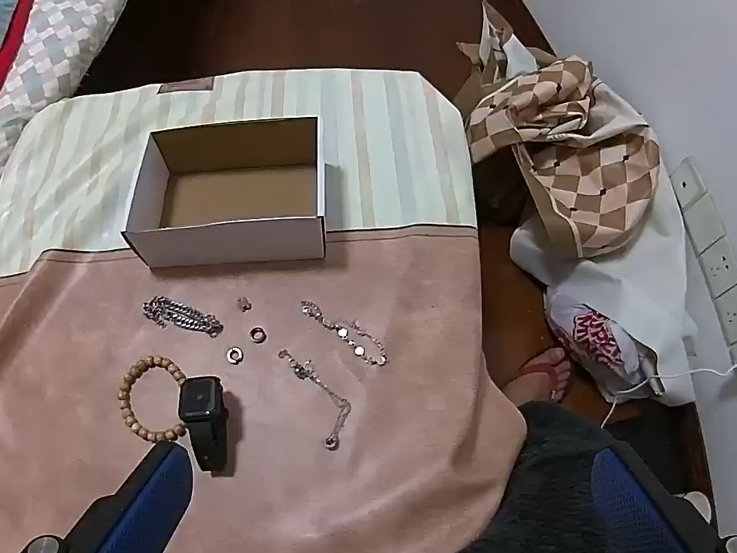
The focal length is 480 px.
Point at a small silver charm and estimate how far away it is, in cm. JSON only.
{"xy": [350, 332], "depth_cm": 42.0}
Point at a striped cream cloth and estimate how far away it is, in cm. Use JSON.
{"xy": [393, 137], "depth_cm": 50.8}
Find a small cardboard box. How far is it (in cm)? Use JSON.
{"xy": [230, 193], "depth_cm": 46.5}
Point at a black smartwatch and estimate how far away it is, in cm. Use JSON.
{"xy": [203, 413], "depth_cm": 33.4}
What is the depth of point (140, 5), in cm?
127.8
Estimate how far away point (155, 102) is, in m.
0.503
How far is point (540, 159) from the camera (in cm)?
86.9
